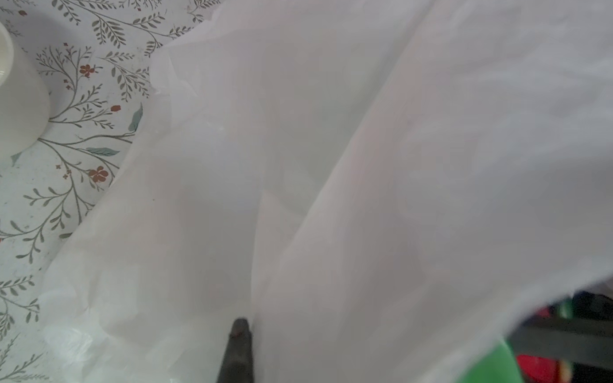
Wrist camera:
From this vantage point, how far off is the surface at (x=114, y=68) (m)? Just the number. 0.287
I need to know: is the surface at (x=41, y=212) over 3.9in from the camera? Yes.
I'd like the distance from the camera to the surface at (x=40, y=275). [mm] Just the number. 226
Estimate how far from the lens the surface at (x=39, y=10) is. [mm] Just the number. 259
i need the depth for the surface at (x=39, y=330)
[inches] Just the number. 8.7
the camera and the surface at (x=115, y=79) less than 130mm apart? No.
